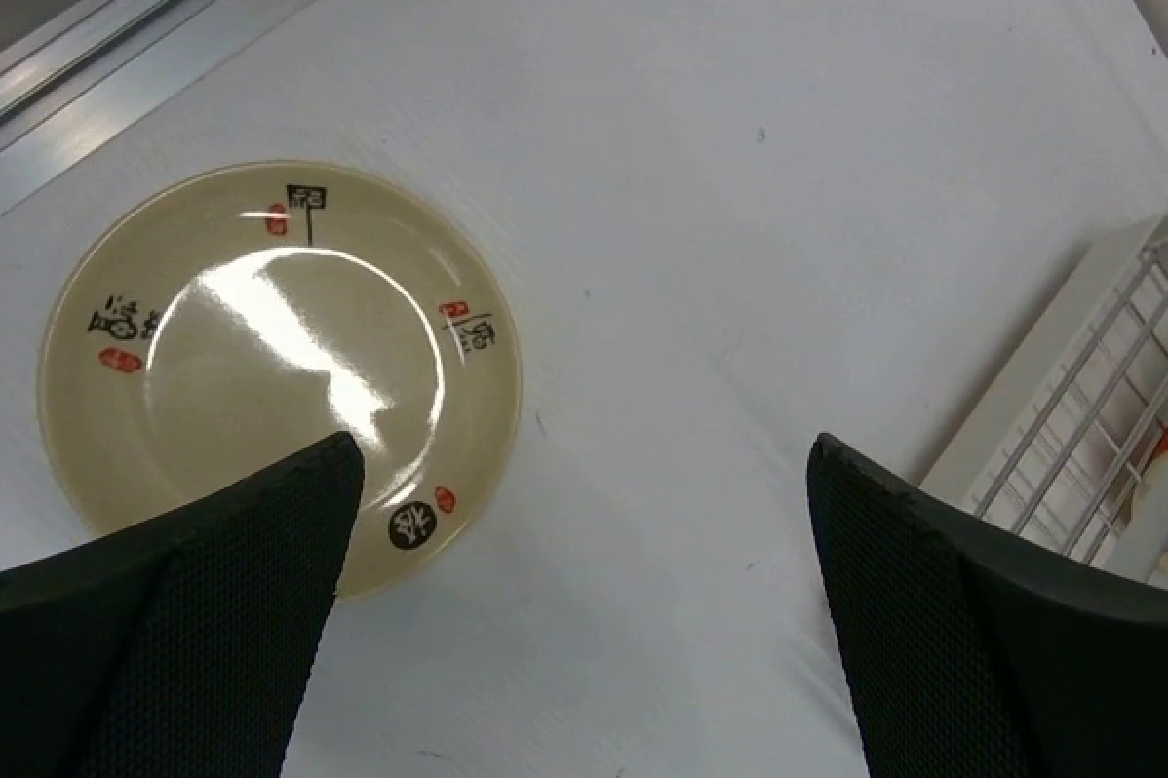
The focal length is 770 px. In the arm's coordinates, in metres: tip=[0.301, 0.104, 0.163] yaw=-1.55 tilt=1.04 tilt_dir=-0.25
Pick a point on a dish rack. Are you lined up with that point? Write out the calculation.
Dish rack: pixel (1137, 309)
Spot straight below the gripper: (433, 435)
Error right in the image ≈ 0.344 m
Error up in the image ≈ 0.065 m
Image right, in the arm's axes = (cos(yaw), sin(yaw)) = (cos(-1.55), sin(-1.55)) = (0.021, -1.000)
Image up, in the arm's axes = (-sin(yaw), cos(yaw)) = (1.000, 0.021)
Move = error right * image right + error up * image up = 0.344 * (0.021, -1.000) + 0.065 * (1.000, 0.021) = (0.072, -0.343) m
Goal = tip + move = (0.301, 0.104) + (0.072, -0.343) = (0.373, -0.239) m
Distance to move = sqrt(0.072^2 + (-0.343)^2) = 0.350 m
Lined up (within 0.02 m)? 0.350 >= 0.02, so no
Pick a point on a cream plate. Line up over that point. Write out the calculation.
Cream plate: pixel (270, 309)
Spot straight below the gripper: (433, 435)
Error right in the image ≈ -0.057 m
Error up in the image ≈ 0.043 m
Image right, in the arm's axes = (cos(yaw), sin(yaw)) = (cos(-1.55), sin(-1.55)) = (0.021, -1.000)
Image up, in the arm's axes = (-sin(yaw), cos(yaw)) = (1.000, 0.021)
Move = error right * image right + error up * image up = -0.057 * (0.021, -1.000) + 0.043 * (1.000, 0.021) = (0.042, 0.058) m
Goal = tip + move = (0.301, 0.104) + (0.042, 0.058) = (0.343, 0.162) m
Distance to move = sqrt(0.042^2 + 0.058^2) = 0.072 m
Lined up before moving (within 0.02 m)? 0.072 >= 0.02, so no
